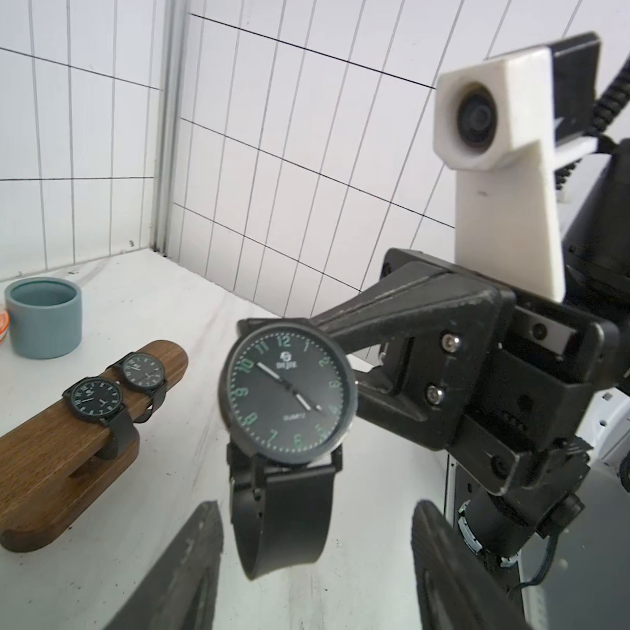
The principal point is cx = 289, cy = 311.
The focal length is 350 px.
1. What would the camera-frame (x forward, y left, z up) coordinates of the black watch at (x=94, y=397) be, in metres, if you shifted the origin to the gripper's fingertips?
(0.202, 0.181, -0.013)
